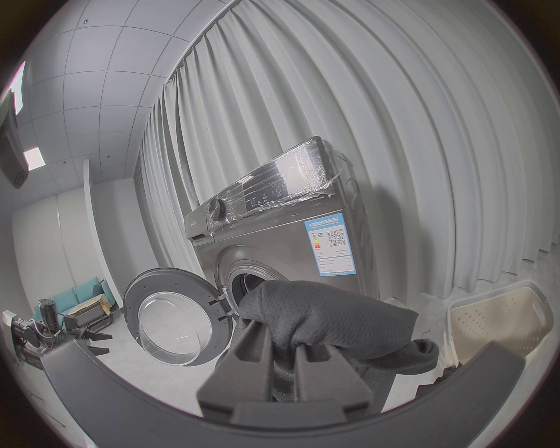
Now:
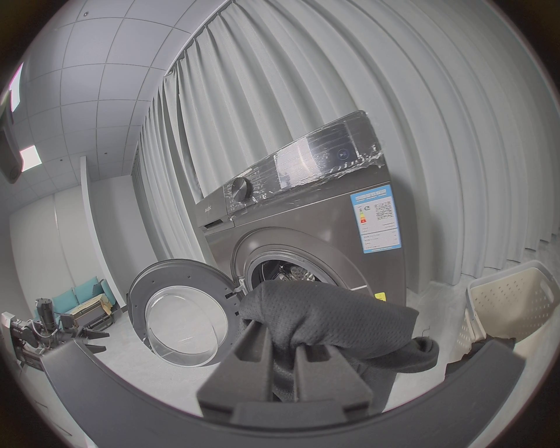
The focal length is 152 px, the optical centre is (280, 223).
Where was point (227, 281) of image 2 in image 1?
[212, 289]
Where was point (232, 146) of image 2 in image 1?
[226, 156]
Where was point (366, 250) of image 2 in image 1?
[322, 273]
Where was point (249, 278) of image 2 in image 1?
[230, 288]
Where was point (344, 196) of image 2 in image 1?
[299, 223]
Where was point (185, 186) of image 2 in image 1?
[183, 193]
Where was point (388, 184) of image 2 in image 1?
[340, 212]
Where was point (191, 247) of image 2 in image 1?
[187, 253]
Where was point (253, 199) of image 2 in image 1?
[226, 219]
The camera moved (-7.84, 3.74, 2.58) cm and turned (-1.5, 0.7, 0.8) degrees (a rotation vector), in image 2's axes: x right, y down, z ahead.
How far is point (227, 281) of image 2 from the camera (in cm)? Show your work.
Same point in image 1: (212, 289)
Lens distortion: too large to triangulate
Depth: about 48.7 cm
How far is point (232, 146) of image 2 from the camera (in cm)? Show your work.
Same point in image 1: (226, 156)
Lens distortion: too large to triangulate
Depth: about 102.1 cm
